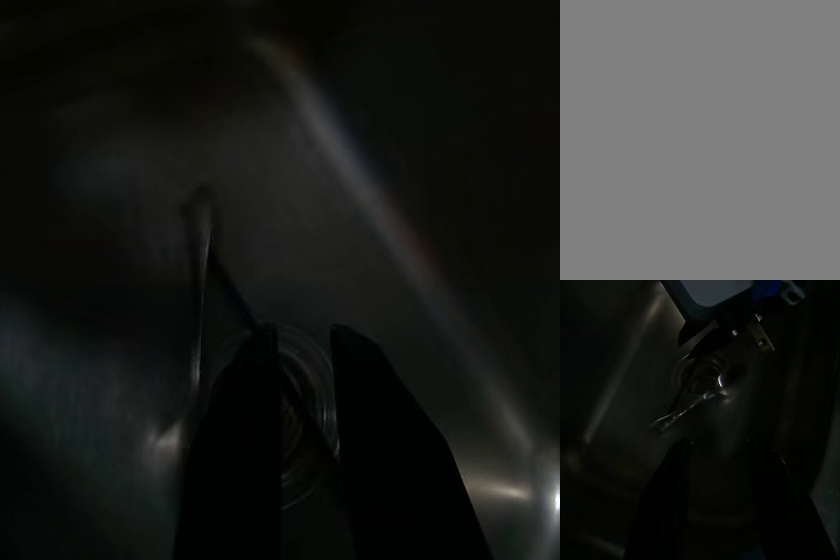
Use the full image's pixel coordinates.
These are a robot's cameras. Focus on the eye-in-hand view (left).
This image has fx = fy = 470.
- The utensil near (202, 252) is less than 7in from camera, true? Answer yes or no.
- No.
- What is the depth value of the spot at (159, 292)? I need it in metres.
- Around 0.235m.
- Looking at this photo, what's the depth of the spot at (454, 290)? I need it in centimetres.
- Around 31.5cm.
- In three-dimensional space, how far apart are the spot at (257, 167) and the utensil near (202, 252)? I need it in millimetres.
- Around 69mm.
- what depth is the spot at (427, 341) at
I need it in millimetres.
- Around 312mm.
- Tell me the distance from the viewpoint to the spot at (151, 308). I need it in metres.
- Around 0.232m.
